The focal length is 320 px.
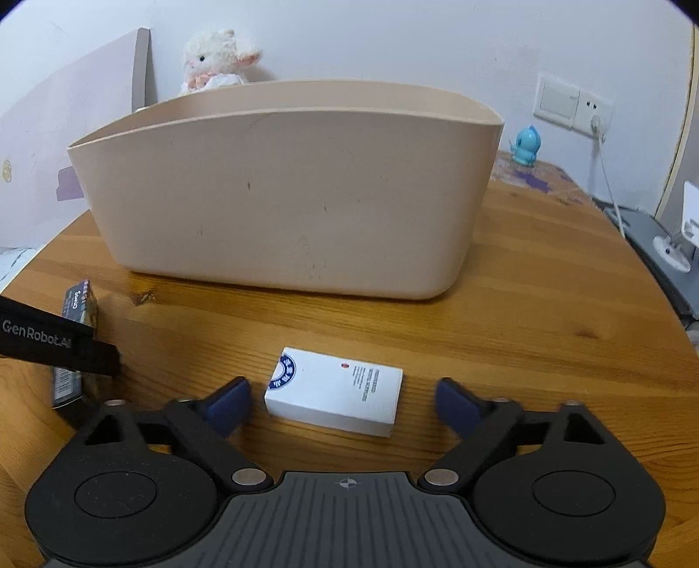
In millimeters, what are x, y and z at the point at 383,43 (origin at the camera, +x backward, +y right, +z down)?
(-429, 64, -459)

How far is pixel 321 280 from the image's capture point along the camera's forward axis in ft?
0.599

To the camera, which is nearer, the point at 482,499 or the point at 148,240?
the point at 482,499

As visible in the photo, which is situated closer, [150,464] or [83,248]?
[150,464]

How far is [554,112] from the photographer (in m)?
0.435

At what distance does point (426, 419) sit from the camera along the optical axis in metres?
0.149

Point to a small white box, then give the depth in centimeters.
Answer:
(333, 395), 14.2 centimeters

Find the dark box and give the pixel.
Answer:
(78, 301)

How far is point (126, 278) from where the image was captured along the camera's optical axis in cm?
22.6

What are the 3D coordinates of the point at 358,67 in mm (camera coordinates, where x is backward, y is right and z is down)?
(-467, 20, -428)

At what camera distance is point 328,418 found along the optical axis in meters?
0.138

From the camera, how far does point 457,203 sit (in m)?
0.139

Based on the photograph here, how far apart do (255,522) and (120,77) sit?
805mm

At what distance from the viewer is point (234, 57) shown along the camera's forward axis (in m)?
0.403

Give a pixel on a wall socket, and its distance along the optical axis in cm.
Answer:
[572, 104], 41.1 cm

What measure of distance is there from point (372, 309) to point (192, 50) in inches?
21.63

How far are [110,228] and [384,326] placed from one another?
0.645ft

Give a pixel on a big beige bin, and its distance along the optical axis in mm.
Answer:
(288, 196), 143 mm

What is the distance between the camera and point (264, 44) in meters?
0.450

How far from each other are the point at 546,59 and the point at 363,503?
0.677 m

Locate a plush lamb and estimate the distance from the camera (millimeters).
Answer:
(218, 59), 393 millimeters

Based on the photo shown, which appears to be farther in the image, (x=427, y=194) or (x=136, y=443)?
(x=427, y=194)
